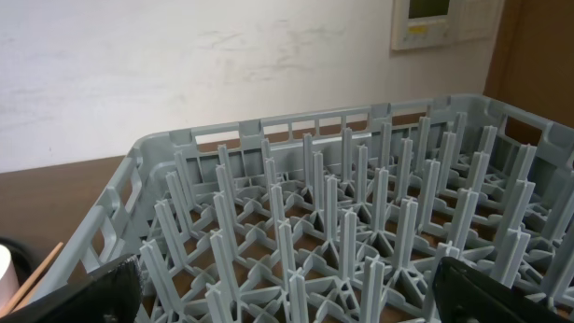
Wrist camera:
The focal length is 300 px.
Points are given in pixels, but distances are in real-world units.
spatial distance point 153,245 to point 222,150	0.164 m
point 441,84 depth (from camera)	0.674 m
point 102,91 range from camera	0.549 m
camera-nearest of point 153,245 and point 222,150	point 153,245
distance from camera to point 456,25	0.619 m
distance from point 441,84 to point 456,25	0.121 m
